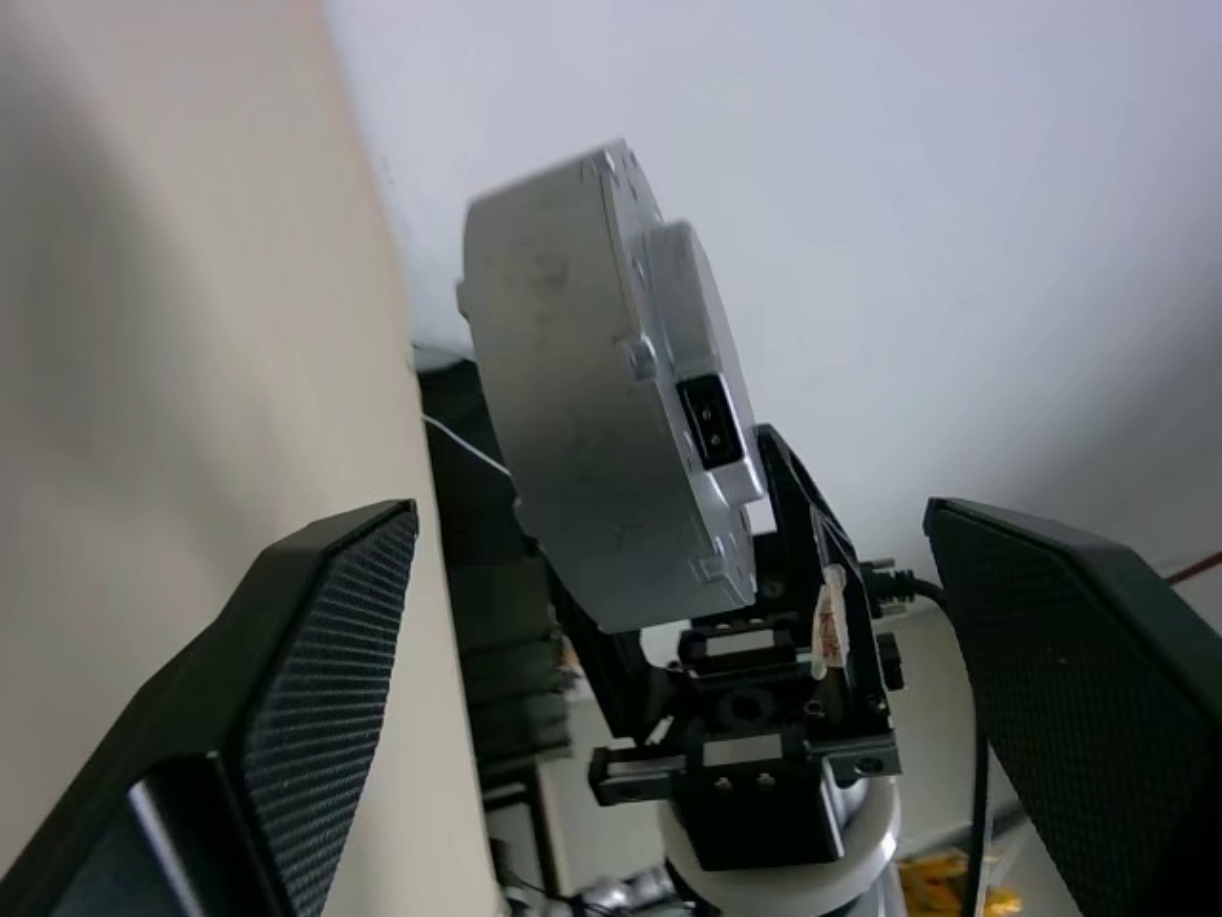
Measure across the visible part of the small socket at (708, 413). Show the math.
Real size ≈ 1.5 cm
Edges: (696, 376), (726, 465)
Size in pixels = sqrt((726 - 696)^2 + (465 - 376)^2) = 94 px
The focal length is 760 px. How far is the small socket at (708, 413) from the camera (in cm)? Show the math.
Distance = focal length * real size / size in pixels = 760 * 1.5 / 94 = 12.1 cm
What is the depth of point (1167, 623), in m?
0.063
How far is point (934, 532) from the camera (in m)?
0.100
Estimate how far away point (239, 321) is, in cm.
26.2
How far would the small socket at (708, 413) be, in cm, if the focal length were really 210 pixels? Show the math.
Distance = focal length * real size / size in pixels = 210 * 1.5 / 94 = 3.4 cm
